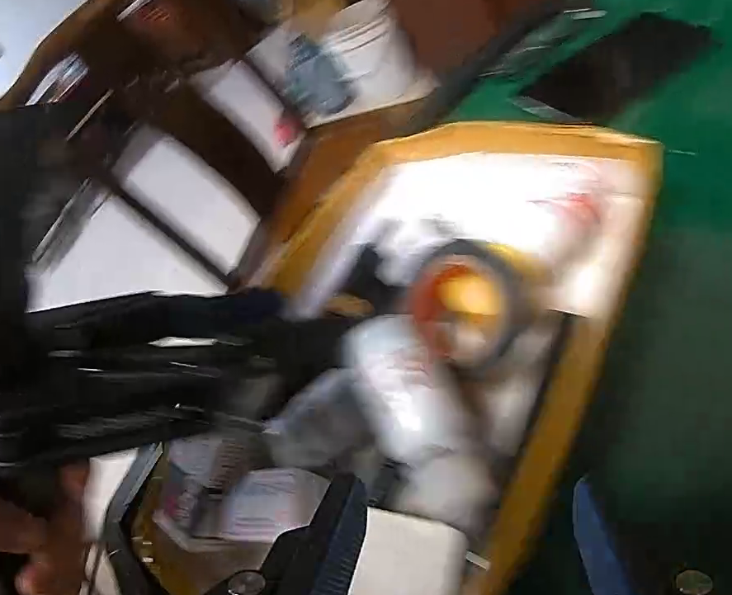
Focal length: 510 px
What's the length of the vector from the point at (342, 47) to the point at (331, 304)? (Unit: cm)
Roughly 175.2 cm
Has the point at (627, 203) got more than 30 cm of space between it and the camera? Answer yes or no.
No
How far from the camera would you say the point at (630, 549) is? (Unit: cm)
Roughly 7.4 cm
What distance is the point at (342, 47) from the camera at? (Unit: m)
Roughly 1.758 m
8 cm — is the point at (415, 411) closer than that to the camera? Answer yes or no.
No
